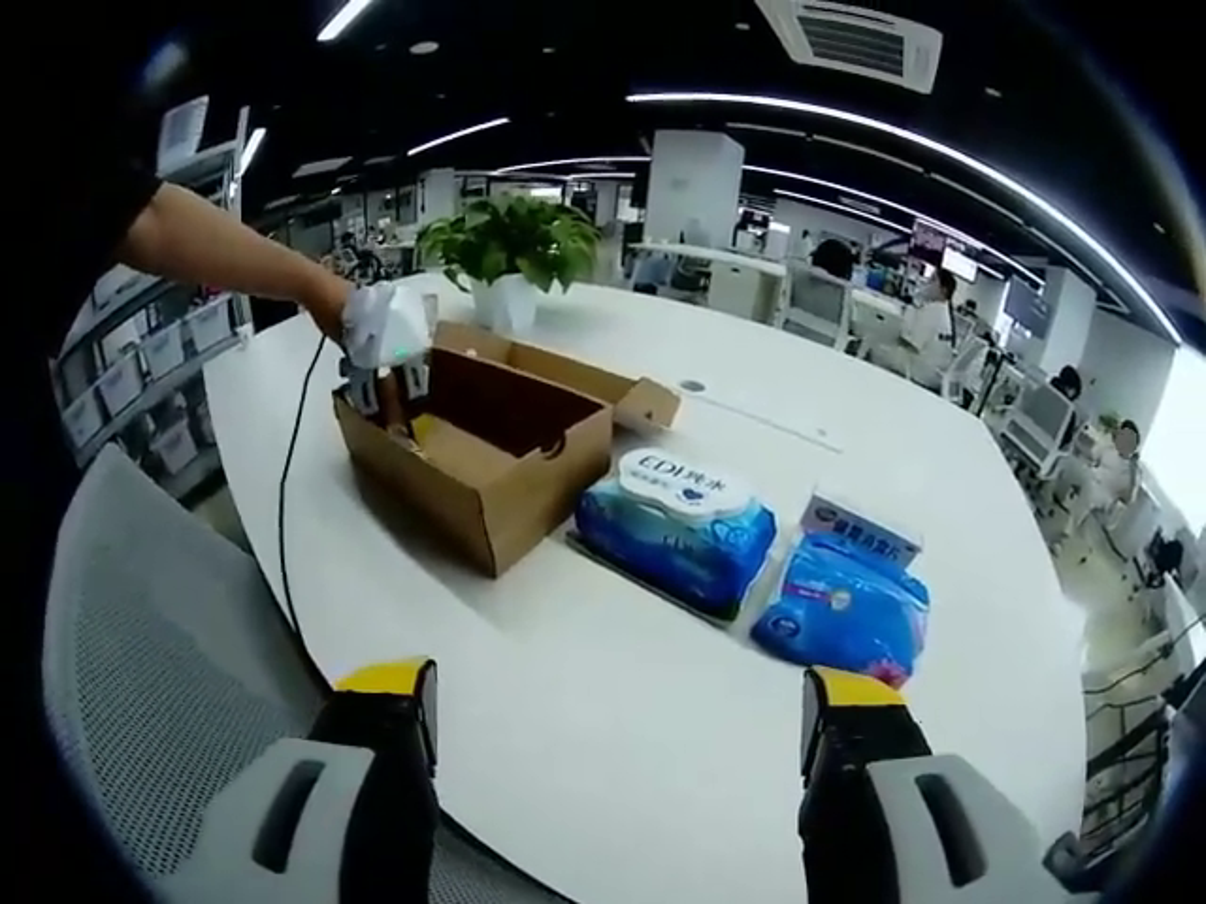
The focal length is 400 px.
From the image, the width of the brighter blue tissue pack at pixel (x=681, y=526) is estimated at 5.3 inches.
